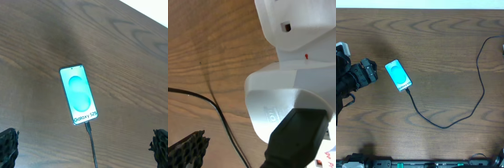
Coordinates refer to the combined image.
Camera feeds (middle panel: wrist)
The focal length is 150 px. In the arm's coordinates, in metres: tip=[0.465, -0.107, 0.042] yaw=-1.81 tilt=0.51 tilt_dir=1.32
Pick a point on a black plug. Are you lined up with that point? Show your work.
Black plug: at (298, 135)
Where the gripper would land: (273, 138)
Gap right in the image ≈ 0.024 m
Gap up in the image ≈ 0.033 m
Image right, in the arm's axes = (cos(yaw), sin(yaw)) = (cos(-1.81), sin(-1.81)) = (-0.237, -0.972)
Image up, in the arm's axes = (-sin(yaw), cos(yaw)) = (0.972, -0.237)
Move = gap right × image right + gap up × image up = 0.024 × (-0.237, -0.972) + 0.033 × (0.972, -0.237) = (0.026, -0.031) m
Goal = tip + move = (0.465, -0.107) + (0.026, -0.031) = (0.491, -0.138) m
Distance to move = √(0.026² + (-0.031)²) = 0.040 m
Lined up (within 0.02 m)? 0.040 ≥ 0.02, so no
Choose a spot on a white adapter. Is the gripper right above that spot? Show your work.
White adapter: at (313, 93)
Where the gripper would land: (273, 138)
Gap right in the image ≈ 0.022 m
Gap up in the image ≈ 0.040 m
Image right, in the arm's axes = (cos(yaw), sin(yaw)) = (cos(-1.81), sin(-1.81)) = (-0.237, -0.972)
Image up, in the arm's axes = (-sin(yaw), cos(yaw)) = (0.972, -0.237)
Move = gap right × image right + gap up × image up = 0.022 × (-0.237, -0.972) + 0.040 × (0.972, -0.237) = (0.034, -0.031) m
Goal = tip + move = (0.465, -0.107) + (0.034, -0.031) = (0.499, -0.138) m
Distance to move = √(0.034² + (-0.031)²) = 0.046 m
Lined up (within 0.02 m)? 0.046 ≥ 0.02, so no
